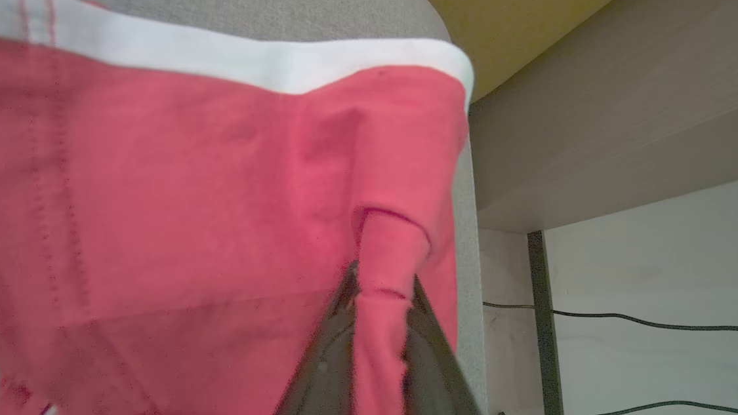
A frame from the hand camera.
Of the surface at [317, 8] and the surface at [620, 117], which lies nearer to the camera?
The surface at [317, 8].
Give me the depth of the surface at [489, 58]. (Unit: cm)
~46.1 cm.
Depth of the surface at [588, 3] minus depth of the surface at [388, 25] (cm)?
~9.4 cm.
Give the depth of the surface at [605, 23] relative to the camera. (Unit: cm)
~40.6 cm.
